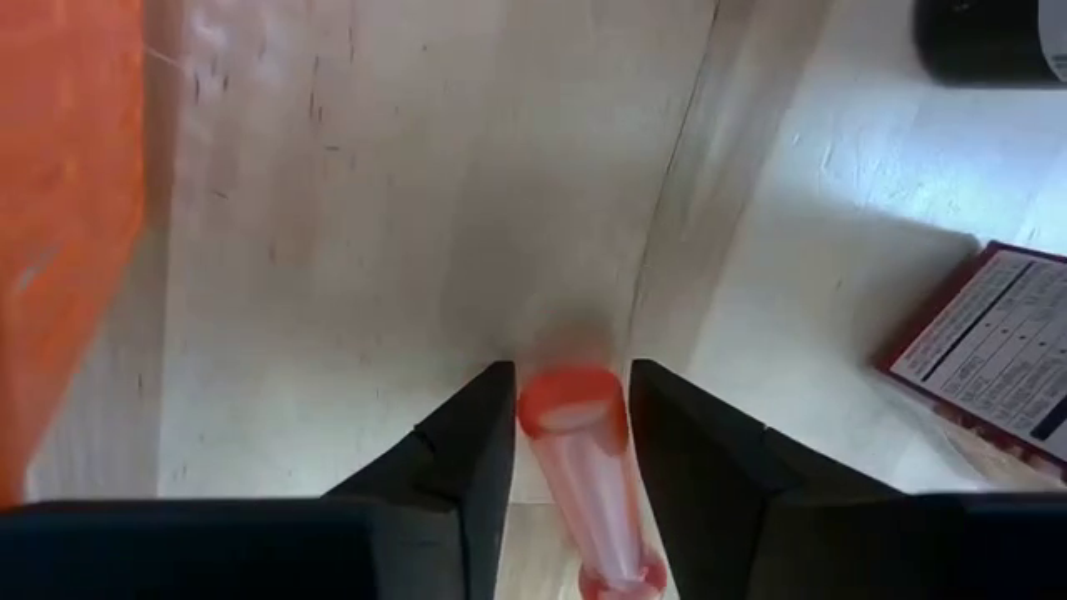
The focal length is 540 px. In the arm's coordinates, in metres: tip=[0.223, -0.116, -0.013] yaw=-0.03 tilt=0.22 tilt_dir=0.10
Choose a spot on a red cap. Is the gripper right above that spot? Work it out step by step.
Red cap: at (542, 397)
Going straight down, the gripper lands at: (582, 388)
Error right in the image ≈ -0.009 m
Error up in the image ≈ 0.001 m
Image right, in the arm's axes = (cos(yaw), sin(yaw)) = (cos(-0.03), sin(-0.03)) = (1.000, -0.030)
Image up, in the arm's axes = (-sin(yaw), cos(yaw)) = (0.030, 1.000)
Move = error right × image right + error up × image up = -0.009 × (1.000, -0.030) + 0.001 × (0.030, 1.000) = (-0.009, 0.001) m
Goal = tip + move = (0.223, -0.116) + (-0.009, 0.001) = (0.214, -0.115) m
Distance to move = √((-0.009)² + 0.001²) = 0.009 m
Lined up (within 0.02 m)? 0.009 < 0.02, so yes
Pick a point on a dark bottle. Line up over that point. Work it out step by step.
Dark bottle: at (992, 39)
Going straight down, the gripper lands at: (582, 388)
Error right in the image ≈ 0.065 m
Error up in the image ≈ 0.065 m
Image right, in the arm's axes = (cos(yaw), sin(yaw)) = (cos(-0.03), sin(-0.03)) = (1.000, -0.030)
Image up, in the arm's axes = (-sin(yaw), cos(yaw)) = (0.030, 1.000)
Move = error right × image right + error up × image up = 0.065 × (1.000, -0.030) + 0.065 × (0.030, 1.000) = (0.067, 0.063) m
Goal = tip + move = (0.223, -0.116) + (0.067, 0.063) = (0.290, -0.053) m
Distance to move = √(0.067² + 0.063²) = 0.092 m
Lined up to begin with (within 0.02 m)? 0.092 ≥ 0.02, so no
